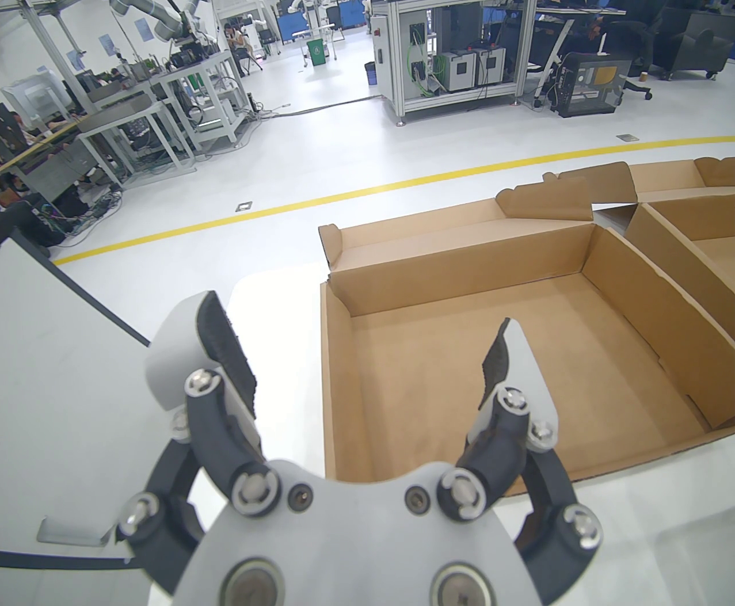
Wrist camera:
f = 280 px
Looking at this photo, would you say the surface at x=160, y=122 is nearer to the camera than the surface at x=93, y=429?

Nope

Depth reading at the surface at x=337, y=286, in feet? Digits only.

1.1

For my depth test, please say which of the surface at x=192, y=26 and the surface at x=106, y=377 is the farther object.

surface at x=192, y=26

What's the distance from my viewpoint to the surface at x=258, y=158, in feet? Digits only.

9.0

